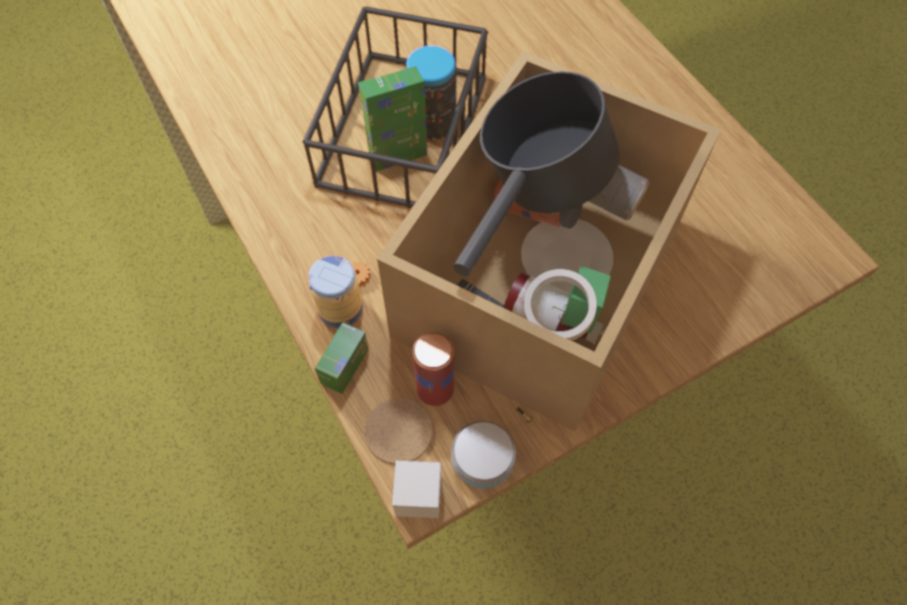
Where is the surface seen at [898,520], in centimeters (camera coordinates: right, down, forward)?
(110.9, 54.2, 198.0)

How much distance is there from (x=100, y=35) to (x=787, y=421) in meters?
2.548

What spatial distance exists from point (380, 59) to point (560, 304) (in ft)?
1.995

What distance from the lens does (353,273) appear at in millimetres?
1103

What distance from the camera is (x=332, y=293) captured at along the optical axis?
1087 millimetres

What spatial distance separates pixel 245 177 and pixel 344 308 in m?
0.341

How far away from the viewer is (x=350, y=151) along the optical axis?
1.191 meters

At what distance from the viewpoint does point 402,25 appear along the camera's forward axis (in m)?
1.477

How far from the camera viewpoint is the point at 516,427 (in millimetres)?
1104

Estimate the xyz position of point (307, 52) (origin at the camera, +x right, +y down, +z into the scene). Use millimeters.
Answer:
(-265, -454, 1444)

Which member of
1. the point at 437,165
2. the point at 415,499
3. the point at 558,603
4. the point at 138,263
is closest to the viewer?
the point at 415,499

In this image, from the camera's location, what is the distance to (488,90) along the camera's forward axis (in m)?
1.401

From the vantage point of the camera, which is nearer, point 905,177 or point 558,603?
point 558,603

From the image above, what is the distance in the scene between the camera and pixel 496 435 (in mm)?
1062

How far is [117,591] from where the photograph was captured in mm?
1900

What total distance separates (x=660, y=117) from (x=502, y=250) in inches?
12.14

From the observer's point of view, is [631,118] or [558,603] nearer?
[631,118]
